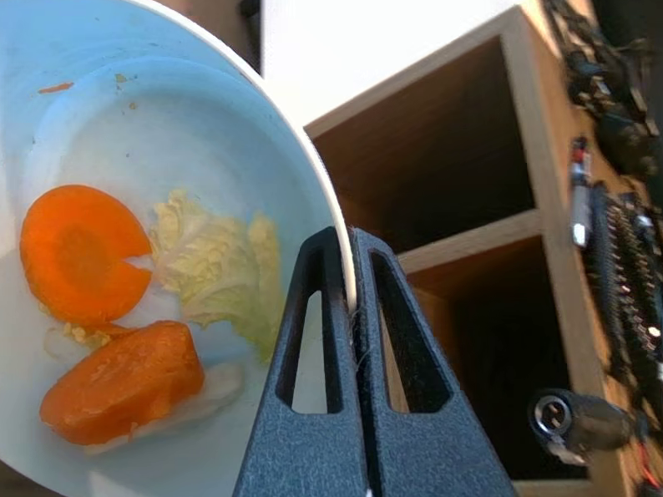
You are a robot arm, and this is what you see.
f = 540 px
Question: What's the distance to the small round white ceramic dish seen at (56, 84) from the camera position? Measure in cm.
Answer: 13.7 cm.

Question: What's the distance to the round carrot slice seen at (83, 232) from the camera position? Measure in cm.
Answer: 15.6 cm.

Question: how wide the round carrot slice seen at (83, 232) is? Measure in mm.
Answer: 35 mm.

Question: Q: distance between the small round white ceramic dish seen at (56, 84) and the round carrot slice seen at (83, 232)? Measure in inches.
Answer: 1.6 in.

